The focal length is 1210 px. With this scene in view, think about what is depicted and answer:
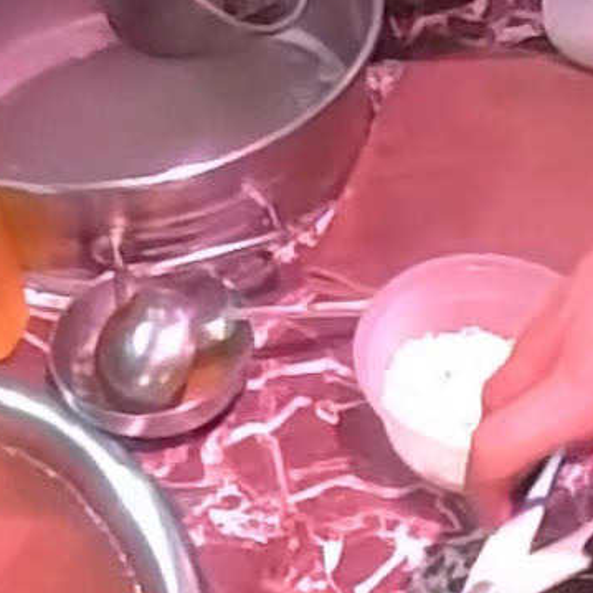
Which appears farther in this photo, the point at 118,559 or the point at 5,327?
the point at 5,327

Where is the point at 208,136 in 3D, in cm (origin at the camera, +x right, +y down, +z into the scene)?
(-7.1, -13.0, 98.6)

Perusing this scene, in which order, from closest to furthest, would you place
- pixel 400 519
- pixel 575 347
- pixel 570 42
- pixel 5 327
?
pixel 575 347 < pixel 400 519 < pixel 5 327 < pixel 570 42

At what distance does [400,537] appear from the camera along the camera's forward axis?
0.652 metres

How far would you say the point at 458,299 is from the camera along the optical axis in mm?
696

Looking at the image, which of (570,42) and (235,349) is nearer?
(235,349)

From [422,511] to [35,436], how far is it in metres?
0.233

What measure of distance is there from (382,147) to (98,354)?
0.889ft

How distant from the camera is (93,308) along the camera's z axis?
2.448 ft

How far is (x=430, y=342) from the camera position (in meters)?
0.688

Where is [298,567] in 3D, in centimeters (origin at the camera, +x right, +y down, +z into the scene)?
(0.1, 14.4, 64.4)

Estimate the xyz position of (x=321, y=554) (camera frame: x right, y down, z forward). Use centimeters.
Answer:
(1.4, 13.8, 65.0)

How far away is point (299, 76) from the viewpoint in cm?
97.8

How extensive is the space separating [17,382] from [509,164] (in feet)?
1.143

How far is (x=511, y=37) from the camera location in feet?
3.119

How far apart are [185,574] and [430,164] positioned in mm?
346

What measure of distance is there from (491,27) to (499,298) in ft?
1.107

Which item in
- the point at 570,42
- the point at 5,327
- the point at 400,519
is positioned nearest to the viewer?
the point at 400,519

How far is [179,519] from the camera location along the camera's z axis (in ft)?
2.184

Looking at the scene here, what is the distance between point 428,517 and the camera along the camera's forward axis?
66.0cm

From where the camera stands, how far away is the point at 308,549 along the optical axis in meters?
0.652

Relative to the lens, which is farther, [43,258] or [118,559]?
[43,258]

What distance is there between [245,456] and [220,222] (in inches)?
6.13
